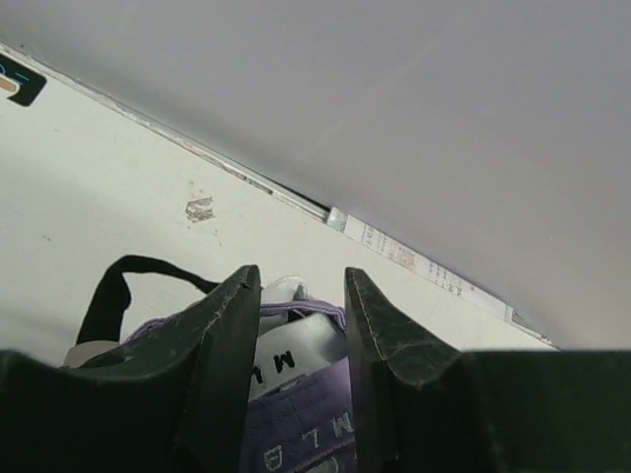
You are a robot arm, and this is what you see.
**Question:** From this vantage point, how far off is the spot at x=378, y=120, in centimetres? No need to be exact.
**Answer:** Roughly 40 cm.

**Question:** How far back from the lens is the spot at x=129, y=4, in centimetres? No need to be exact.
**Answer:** Maybe 34 cm.

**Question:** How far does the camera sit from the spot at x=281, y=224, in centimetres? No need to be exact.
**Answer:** I'd say 46 cm.

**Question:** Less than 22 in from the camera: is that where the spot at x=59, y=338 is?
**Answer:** yes

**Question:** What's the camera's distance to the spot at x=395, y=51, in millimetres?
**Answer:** 336 mm.

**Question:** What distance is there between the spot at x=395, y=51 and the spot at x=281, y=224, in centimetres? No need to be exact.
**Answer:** Straight line: 20 cm.

